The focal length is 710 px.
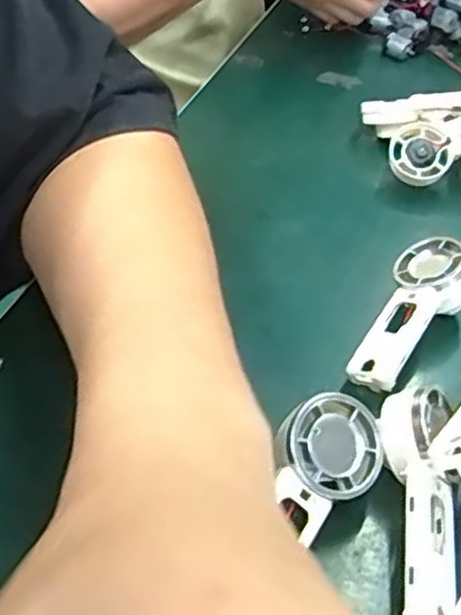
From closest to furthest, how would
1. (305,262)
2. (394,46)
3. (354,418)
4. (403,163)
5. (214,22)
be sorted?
(354,418), (305,262), (403,163), (394,46), (214,22)

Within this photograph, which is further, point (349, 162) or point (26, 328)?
point (349, 162)

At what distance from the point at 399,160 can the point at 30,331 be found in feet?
0.792

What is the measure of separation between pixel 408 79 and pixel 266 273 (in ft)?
0.891

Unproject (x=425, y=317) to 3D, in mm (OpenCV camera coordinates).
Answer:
(94, 5, 335)

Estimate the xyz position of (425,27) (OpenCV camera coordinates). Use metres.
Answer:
(0.173, -0.247, 0.590)

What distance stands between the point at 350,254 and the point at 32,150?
0.618 feet

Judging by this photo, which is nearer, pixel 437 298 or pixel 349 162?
pixel 437 298

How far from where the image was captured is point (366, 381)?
31.9cm

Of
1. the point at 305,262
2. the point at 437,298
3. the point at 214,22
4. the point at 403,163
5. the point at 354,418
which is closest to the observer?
the point at 354,418

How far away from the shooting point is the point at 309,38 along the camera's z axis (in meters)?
0.601

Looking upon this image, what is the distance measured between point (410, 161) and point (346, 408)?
211 mm

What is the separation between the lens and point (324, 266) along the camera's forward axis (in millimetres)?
391

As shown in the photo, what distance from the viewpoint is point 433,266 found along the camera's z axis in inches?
13.81

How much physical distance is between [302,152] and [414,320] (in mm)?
190

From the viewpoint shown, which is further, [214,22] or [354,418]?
[214,22]

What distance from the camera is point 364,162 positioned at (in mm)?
478

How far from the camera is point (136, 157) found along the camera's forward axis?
30.1cm

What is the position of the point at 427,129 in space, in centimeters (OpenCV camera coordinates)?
(12.7, -11.4, 43.7)

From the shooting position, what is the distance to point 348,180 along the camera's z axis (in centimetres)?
46.0

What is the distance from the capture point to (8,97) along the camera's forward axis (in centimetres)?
27.2

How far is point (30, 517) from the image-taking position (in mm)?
287

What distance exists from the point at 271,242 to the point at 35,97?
0.164 meters
